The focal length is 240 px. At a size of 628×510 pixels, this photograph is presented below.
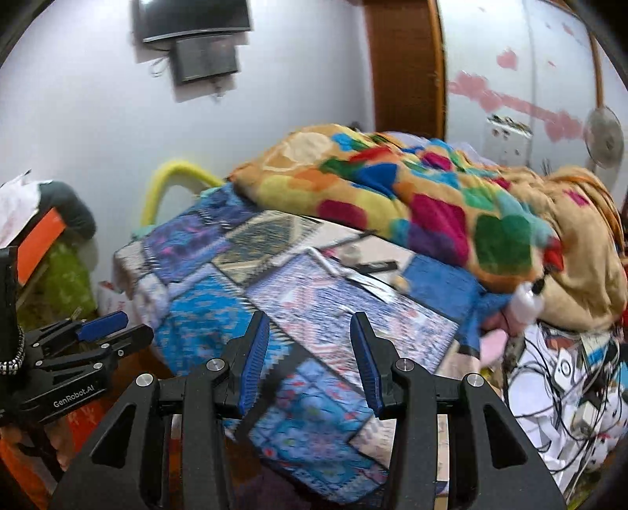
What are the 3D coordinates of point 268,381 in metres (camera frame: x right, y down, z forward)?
(-0.052, 0.168, 0.302)

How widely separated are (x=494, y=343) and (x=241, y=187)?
850 millimetres

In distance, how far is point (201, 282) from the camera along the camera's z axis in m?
0.46

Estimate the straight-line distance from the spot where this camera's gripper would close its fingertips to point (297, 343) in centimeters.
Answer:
21.8

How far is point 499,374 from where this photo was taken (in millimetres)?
296

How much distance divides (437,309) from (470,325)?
0.07 m

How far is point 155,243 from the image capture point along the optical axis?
540mm

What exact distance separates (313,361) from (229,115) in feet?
4.94

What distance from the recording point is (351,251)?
440 mm

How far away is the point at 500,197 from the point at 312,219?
0.46 meters

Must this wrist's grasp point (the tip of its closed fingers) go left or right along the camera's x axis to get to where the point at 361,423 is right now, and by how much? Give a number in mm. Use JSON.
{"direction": "right", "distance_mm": 63}

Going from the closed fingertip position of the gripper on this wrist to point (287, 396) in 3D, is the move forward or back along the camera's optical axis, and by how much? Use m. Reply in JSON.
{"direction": "forward", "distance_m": 0.152}

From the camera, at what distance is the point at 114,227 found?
957mm

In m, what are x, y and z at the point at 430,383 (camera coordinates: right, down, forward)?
(0.042, 0.042, 0.067)

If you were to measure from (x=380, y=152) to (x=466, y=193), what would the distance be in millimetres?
313

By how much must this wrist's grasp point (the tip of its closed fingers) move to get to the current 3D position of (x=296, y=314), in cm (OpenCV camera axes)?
(-1.6, 4.8, 24.1)

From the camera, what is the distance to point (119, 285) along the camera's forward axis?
0.63 meters

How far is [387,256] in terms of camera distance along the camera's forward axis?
43.7cm

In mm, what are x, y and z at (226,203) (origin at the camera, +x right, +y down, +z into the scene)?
(-272, -191, 775)

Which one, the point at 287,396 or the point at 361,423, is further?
the point at 287,396

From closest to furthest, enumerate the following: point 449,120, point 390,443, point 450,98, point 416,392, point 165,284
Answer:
1. point 416,392
2. point 390,443
3. point 165,284
4. point 450,98
5. point 449,120

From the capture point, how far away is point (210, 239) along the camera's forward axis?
55.2cm

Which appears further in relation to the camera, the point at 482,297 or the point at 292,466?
the point at 482,297

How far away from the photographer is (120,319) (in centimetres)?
17.5

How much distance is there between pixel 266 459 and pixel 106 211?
125.3cm

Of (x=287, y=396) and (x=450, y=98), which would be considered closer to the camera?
(x=287, y=396)

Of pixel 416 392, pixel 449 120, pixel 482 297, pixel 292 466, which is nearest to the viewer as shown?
pixel 416 392
